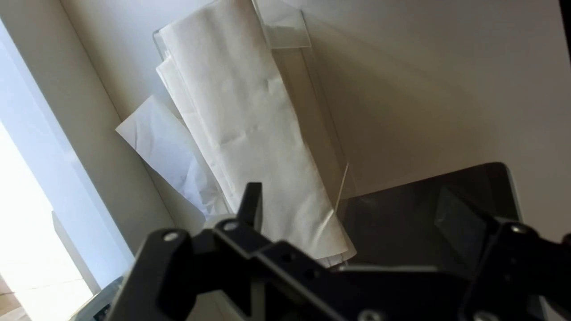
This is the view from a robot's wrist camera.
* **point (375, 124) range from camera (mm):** 432
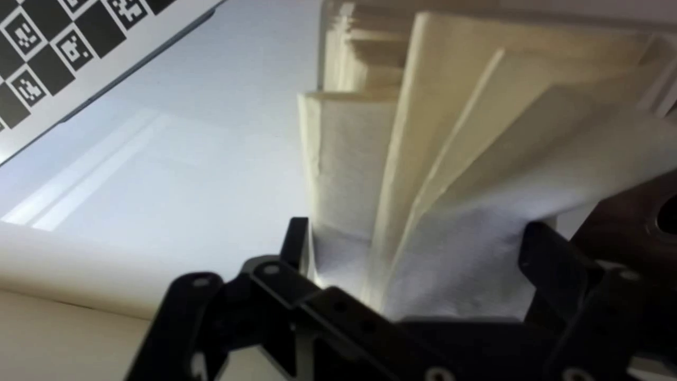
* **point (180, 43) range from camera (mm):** 284
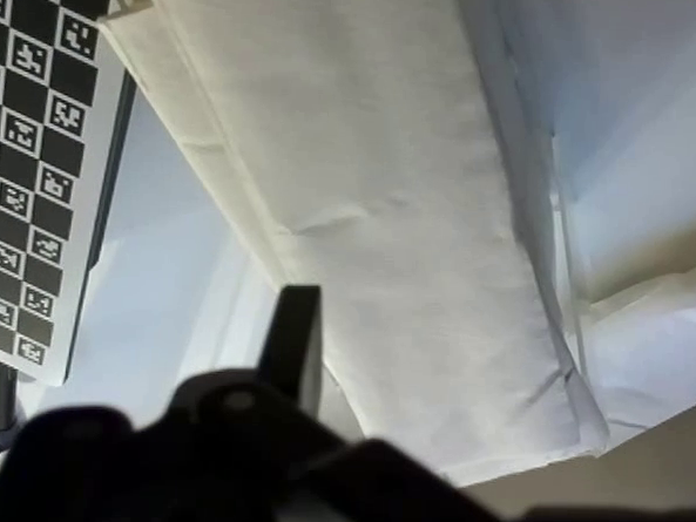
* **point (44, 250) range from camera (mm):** 428
